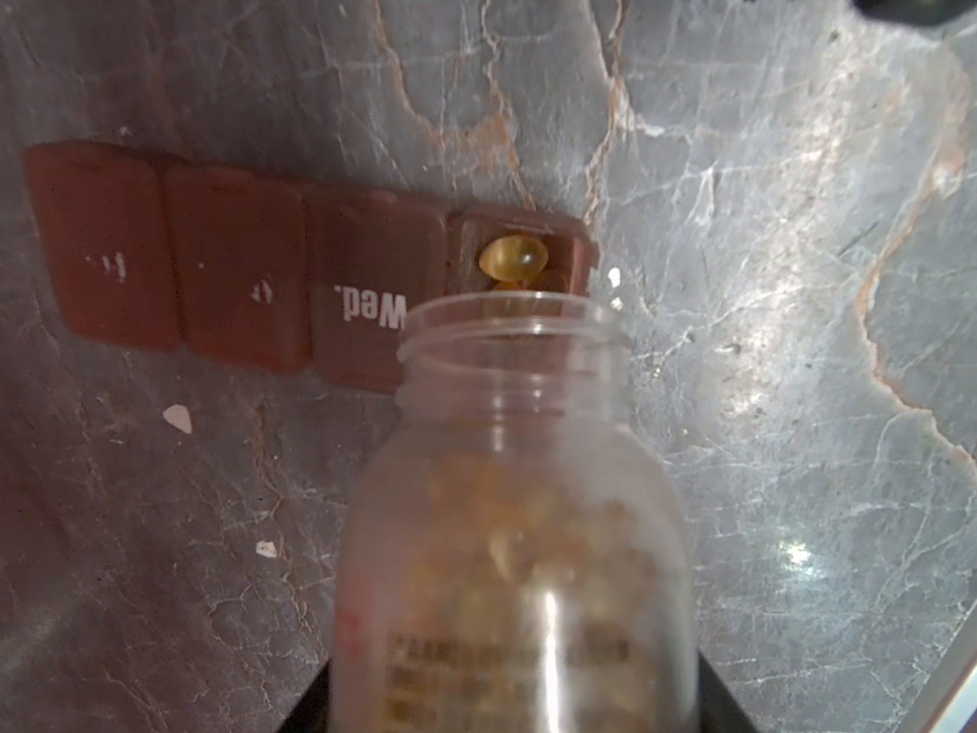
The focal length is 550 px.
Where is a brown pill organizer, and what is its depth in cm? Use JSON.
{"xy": [282, 272], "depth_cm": 11.1}
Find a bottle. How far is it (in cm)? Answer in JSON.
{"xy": [514, 635], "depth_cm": 5.8}
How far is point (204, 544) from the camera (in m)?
0.179
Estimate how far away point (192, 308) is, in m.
0.117
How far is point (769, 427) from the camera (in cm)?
14.0
